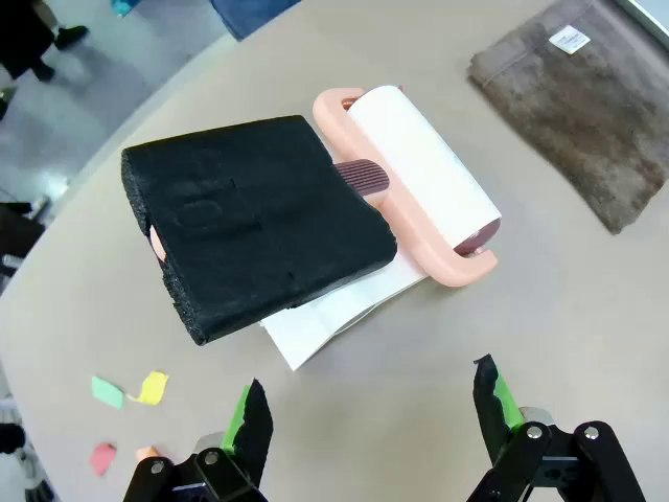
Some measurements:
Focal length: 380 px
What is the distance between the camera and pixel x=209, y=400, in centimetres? 25 cm.
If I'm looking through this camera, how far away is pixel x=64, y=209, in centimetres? 31 cm.
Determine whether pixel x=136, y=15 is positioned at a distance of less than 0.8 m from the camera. No.
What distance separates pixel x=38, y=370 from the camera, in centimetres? 29 cm.
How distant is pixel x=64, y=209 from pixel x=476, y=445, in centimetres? 41 cm.
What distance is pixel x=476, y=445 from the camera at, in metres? 0.21 m.
